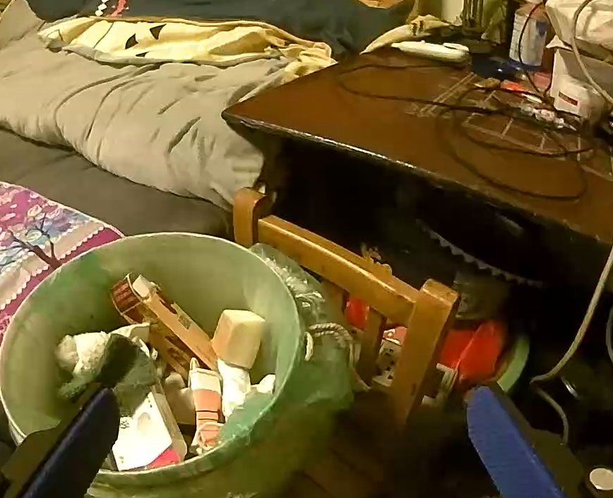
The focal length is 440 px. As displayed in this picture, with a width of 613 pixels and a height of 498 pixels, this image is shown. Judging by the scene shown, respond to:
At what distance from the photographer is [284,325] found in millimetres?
343

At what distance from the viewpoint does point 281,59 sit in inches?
29.34

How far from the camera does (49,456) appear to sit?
0.076 meters

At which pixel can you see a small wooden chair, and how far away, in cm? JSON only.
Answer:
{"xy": [364, 289], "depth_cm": 38.8}

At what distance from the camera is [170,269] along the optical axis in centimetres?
40.6

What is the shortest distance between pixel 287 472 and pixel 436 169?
30.4 cm

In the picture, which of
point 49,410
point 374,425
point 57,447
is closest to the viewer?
point 57,447

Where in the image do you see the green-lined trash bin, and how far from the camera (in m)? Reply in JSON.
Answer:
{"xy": [45, 318], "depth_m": 0.342}

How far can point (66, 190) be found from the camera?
0.587 m

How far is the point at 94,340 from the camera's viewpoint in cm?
36.4

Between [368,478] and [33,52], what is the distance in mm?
1235

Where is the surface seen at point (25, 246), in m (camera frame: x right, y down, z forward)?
(-0.356, -0.006, 0.467)

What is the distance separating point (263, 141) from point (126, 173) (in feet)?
0.719

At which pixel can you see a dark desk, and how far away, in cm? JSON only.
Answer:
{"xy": [433, 119], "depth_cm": 51.3}

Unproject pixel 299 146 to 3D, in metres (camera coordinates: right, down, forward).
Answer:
(-0.010, -0.142, 0.591)

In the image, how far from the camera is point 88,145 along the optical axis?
62.8 cm

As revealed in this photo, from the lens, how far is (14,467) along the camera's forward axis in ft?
0.227

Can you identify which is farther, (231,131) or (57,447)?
(231,131)

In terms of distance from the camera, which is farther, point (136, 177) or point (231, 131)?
point (136, 177)

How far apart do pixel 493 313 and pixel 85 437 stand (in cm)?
59.2
